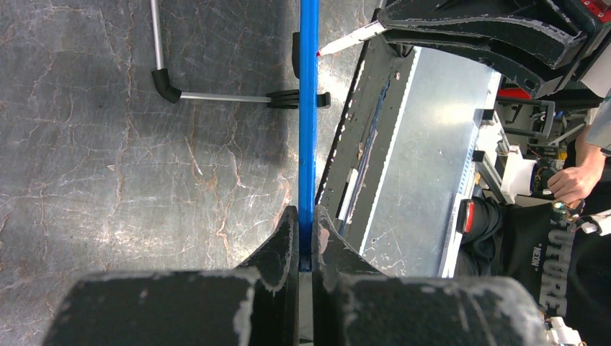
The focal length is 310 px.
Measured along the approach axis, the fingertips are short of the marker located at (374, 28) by 15.4 cm.
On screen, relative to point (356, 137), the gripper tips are lower.
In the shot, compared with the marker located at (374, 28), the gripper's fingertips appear lower.
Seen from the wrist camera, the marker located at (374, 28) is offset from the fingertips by 5.2 cm right.
